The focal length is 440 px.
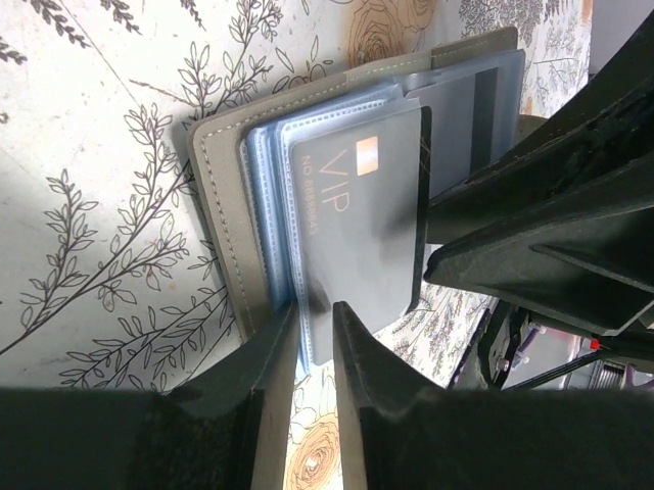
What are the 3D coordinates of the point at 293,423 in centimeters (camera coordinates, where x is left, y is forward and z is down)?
(1.3, 17.4, 7.1)

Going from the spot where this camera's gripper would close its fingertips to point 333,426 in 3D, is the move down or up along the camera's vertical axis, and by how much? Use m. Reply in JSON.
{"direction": "down", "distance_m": 0.062}

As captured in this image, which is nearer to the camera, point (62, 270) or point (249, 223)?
point (62, 270)

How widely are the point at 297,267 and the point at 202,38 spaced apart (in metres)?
0.068

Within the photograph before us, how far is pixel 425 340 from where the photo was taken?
265 millimetres

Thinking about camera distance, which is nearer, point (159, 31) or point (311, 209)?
point (159, 31)

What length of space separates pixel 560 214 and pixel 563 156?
37 mm

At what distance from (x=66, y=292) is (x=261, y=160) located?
55mm

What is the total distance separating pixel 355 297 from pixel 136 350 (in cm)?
7.6

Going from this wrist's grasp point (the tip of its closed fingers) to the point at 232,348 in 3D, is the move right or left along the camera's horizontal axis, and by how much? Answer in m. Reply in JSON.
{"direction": "left", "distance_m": 0.026}

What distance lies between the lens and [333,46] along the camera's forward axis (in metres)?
0.150

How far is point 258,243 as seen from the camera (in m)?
0.130

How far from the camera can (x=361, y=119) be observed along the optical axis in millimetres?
133

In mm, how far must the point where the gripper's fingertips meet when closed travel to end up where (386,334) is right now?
85

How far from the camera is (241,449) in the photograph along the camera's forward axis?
0.051 m

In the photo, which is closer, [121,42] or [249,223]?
[121,42]

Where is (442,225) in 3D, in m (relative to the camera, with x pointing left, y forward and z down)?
(-0.045, 0.170, -0.008)

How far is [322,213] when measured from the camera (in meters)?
0.135

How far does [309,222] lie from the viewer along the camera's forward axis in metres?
0.132

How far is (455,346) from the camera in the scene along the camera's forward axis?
30.9cm

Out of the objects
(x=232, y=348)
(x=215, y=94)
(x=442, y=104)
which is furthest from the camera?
(x=442, y=104)

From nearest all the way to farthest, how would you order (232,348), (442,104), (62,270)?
(62,270) < (232,348) < (442,104)

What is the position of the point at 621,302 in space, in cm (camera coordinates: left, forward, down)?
(-10.6, 15.8, 2.1)

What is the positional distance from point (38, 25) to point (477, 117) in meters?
0.154

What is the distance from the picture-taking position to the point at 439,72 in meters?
0.158

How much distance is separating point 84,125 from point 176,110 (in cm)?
2.3

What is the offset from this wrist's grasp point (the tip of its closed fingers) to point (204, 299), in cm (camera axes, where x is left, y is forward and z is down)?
(3.1, -2.2, -0.4)
